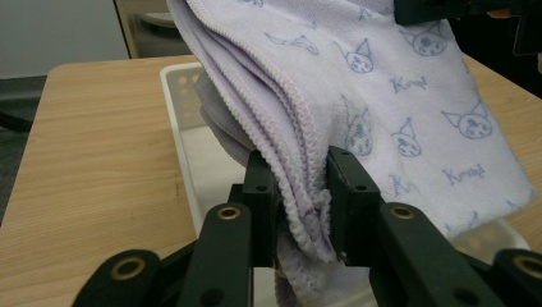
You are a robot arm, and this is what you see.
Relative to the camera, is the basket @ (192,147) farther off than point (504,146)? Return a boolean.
true
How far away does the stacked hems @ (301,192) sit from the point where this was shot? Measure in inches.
3.5 in
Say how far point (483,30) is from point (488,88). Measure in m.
0.695 m
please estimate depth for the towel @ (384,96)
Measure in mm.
167 mm
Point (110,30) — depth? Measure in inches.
47.2 in
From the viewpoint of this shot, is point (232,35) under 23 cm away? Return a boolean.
true
